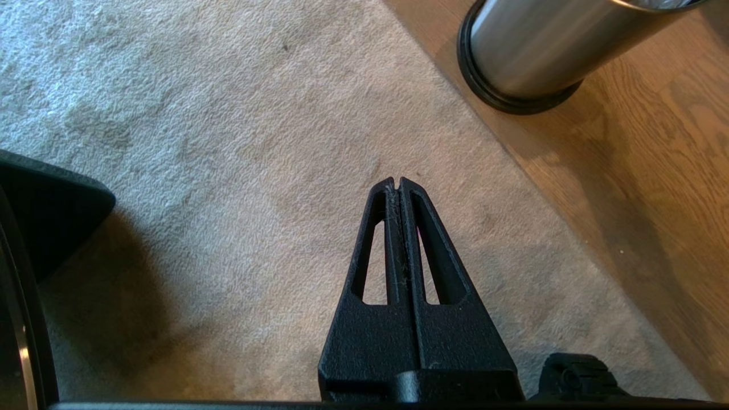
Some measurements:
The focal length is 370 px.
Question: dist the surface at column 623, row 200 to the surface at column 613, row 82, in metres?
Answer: roughly 0.210m

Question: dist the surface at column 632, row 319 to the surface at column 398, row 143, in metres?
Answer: roughly 0.510m

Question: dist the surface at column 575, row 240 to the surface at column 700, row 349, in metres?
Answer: roughly 0.290m

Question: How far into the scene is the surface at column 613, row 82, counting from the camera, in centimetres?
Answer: Depth: 65.6cm.

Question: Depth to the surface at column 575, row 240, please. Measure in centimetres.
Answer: Close to 64.7cm.

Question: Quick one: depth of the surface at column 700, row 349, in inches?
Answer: Its depth is about 25.5in.

